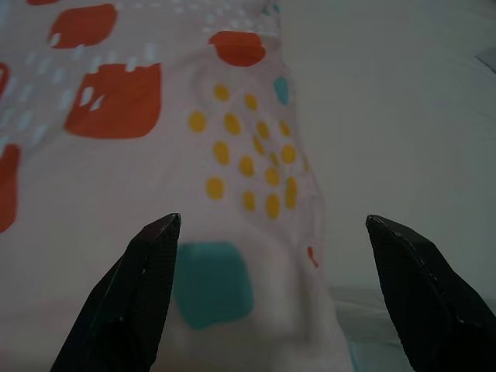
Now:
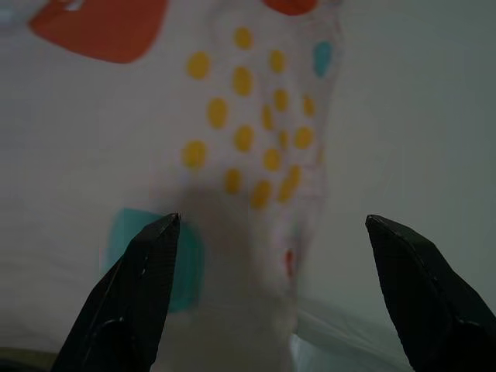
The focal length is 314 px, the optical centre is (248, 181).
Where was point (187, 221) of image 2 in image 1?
[225, 241]
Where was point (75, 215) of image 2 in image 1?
hidden
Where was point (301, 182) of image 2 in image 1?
[299, 189]
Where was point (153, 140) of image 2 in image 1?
[181, 186]
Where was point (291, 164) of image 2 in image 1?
[287, 177]
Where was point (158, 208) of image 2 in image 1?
[201, 236]
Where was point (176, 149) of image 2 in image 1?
[200, 188]
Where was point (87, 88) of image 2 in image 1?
[120, 162]
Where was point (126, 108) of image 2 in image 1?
[154, 168]
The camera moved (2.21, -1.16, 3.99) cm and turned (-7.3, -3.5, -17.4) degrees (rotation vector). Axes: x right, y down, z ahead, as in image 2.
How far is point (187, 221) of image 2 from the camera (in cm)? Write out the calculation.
Match in image 1: (225, 241)
Lens distortion: small
Corrected for the turn = (225, 241) rotated by (7.3, 3.5, 17.4) degrees = (234, 194)
Parallax in x = 234 − 187 = 47 px
Pixels from centre = 234 − 248 = -14 px
Depth = (focal length × move right − pixels from centre × move ahead) ÷ parallax = (314 × 2.21 − (-14) × 3.99) ÷ 47 = (693.94 − (-55.86)) ÷ 47 = 749.8 ÷ 47 = 16.0 cm
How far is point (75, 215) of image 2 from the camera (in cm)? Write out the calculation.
Match in image 1: hidden, so can't triangulate
Estimated depth ≈ 14.2 cm
